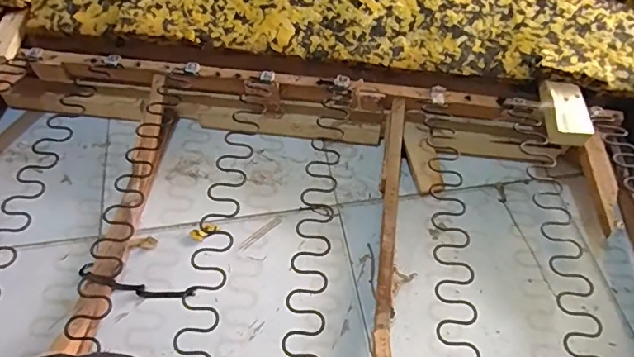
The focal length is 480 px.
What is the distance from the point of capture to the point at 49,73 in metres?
0.86

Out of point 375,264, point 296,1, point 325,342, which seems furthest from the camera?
point 296,1

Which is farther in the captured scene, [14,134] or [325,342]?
[14,134]

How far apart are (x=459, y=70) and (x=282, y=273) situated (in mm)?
450

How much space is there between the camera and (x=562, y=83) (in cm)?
80.6

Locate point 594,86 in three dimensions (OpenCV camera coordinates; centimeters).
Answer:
(46.5, -15.4, 80.9)

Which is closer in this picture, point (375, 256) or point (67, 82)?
point (375, 256)

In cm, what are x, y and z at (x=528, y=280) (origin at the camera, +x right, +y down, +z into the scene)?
(33.8, 16.3, 77.3)

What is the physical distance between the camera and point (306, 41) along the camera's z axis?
0.84 meters

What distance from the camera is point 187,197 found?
83.8 cm

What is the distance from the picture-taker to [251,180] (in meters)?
0.85

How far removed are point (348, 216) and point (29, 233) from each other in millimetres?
519

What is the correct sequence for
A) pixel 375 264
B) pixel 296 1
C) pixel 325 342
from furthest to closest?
pixel 296 1, pixel 375 264, pixel 325 342

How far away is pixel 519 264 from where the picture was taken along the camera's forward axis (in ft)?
2.59

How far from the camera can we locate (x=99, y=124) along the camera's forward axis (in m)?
0.91

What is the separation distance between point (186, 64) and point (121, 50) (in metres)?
0.12

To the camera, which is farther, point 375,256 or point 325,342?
point 375,256

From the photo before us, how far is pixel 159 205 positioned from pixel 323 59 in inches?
14.83

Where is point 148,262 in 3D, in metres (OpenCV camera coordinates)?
(-0.266, 0.132, 0.757)

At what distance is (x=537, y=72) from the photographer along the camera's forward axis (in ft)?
2.65

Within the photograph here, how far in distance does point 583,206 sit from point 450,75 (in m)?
0.34

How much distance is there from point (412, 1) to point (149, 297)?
669mm

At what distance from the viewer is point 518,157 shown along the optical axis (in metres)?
0.88
